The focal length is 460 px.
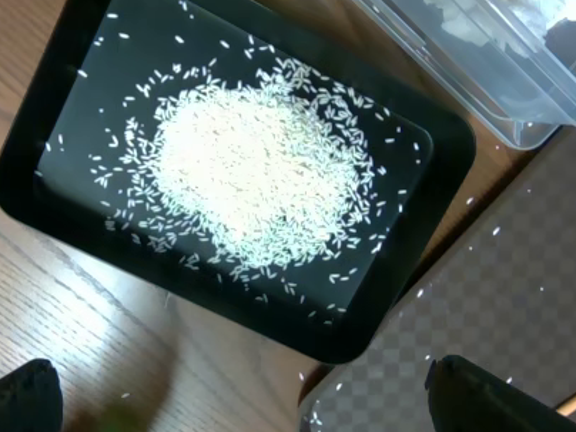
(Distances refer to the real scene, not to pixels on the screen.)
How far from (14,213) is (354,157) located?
23.8cm

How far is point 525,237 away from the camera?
36.8cm

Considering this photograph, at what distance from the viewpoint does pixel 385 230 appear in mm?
353

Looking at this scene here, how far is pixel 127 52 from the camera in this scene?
0.31 m

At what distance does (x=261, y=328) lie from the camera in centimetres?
33.8

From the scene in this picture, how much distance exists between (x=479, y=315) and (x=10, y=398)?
358mm

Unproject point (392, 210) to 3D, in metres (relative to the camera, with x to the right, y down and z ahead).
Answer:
(0.076, -0.004, 0.351)

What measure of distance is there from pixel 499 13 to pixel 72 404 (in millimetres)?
382

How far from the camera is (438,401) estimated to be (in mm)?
94

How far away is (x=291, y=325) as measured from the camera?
351 millimetres

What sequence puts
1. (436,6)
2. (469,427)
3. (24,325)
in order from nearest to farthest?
(469,427)
(436,6)
(24,325)

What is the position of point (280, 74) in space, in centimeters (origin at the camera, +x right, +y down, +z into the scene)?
(-0.6, -9.8, 32.4)

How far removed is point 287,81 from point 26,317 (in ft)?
0.85

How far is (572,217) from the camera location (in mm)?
370

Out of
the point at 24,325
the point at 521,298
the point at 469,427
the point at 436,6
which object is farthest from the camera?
the point at 521,298

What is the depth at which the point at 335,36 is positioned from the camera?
0.33 meters

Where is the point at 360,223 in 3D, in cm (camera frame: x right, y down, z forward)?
(5.2, 0.5, 34.9)

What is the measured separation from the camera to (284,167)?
0.33m

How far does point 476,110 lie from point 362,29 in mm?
101

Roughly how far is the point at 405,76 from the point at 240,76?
0.385ft

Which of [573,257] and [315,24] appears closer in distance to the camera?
[315,24]

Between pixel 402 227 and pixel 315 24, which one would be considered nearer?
pixel 315 24

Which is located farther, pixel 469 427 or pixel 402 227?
pixel 402 227
